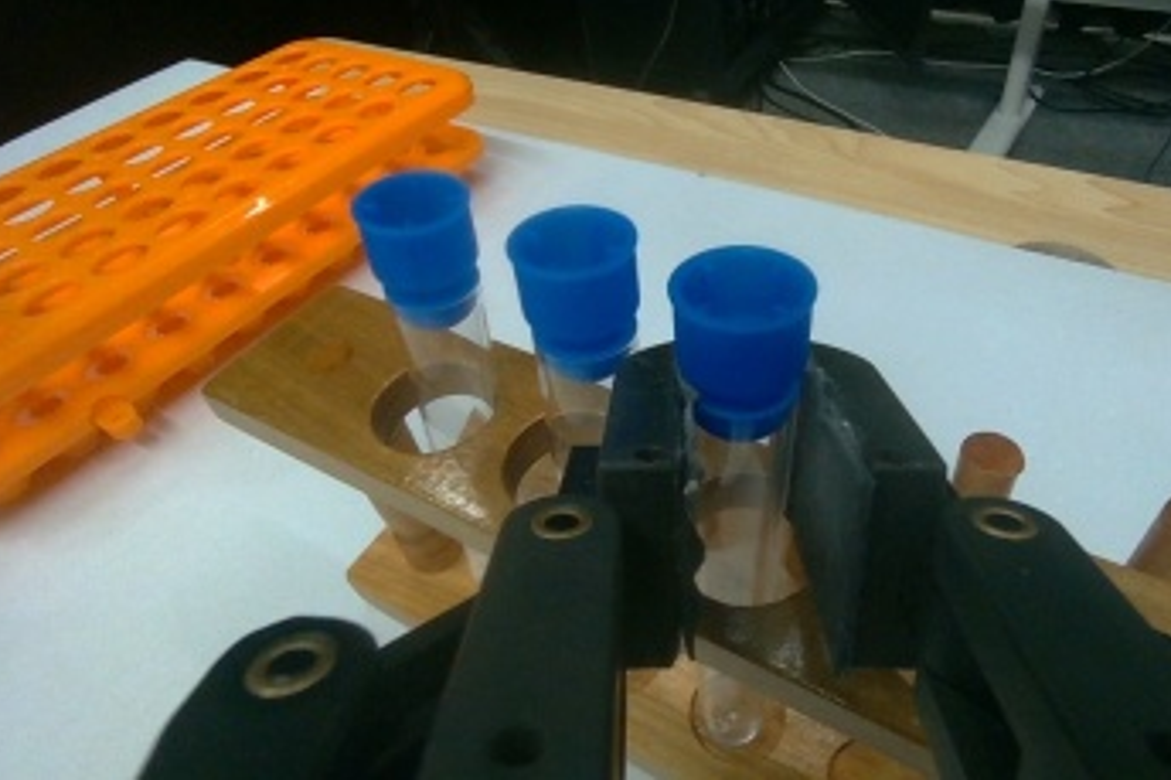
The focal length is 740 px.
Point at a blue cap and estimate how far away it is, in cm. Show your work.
Pixel: (743, 287)
Edge pixels: (742, 246), (742, 437)
Size in pixels = 437 - 246 = 191 px
Physical size ≈ 2.0 cm
Distance from the camera = focal length × physical size / size in pixels = 740 × 2.0 / 191 = 7.7 cm
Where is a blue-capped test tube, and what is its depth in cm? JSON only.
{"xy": [413, 209], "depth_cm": 10.2}
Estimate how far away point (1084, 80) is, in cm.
160.6
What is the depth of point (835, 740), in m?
0.149
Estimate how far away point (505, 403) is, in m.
0.126
